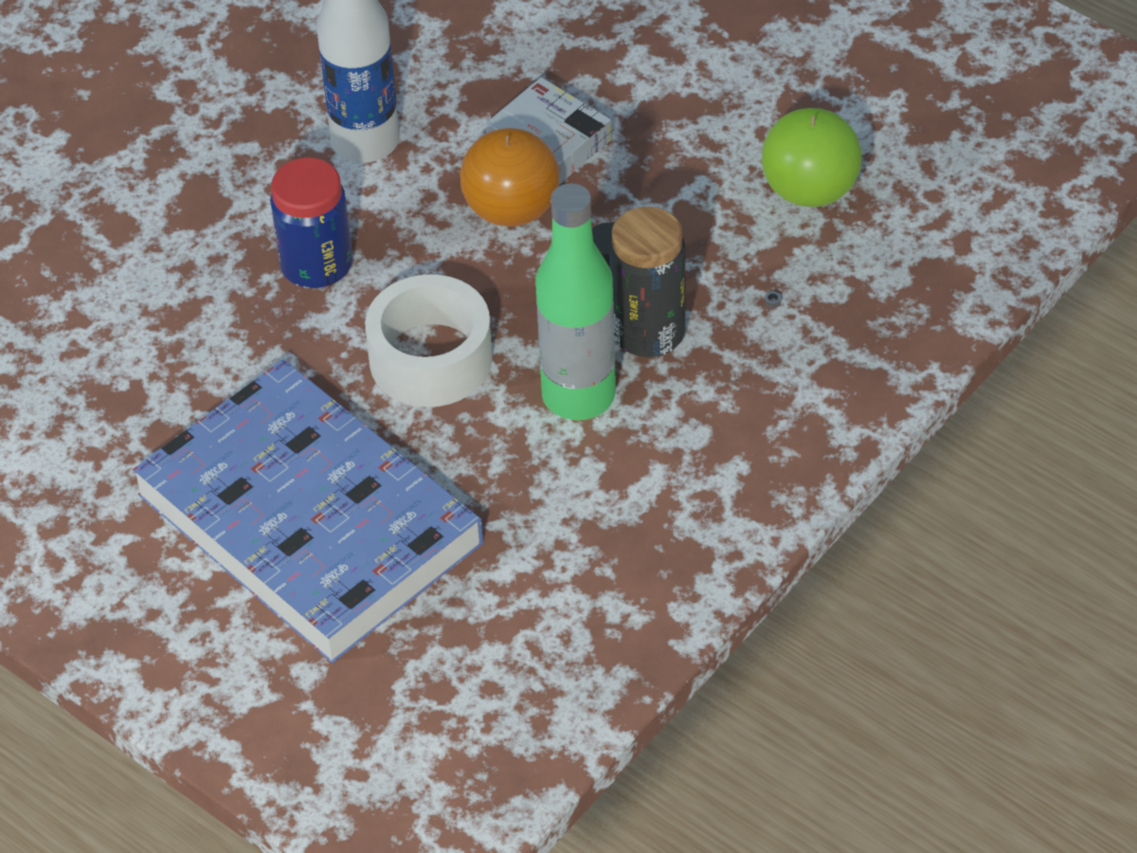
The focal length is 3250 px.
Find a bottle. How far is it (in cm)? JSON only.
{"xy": [575, 313], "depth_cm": 252.1}
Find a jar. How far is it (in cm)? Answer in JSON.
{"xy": [311, 223], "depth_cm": 265.3}
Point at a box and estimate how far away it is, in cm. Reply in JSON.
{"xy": [556, 124], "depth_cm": 279.6}
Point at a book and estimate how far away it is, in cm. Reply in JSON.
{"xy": [308, 509], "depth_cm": 253.3}
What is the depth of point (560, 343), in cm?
255.3
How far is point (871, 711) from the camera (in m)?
3.497
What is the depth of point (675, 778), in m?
3.451
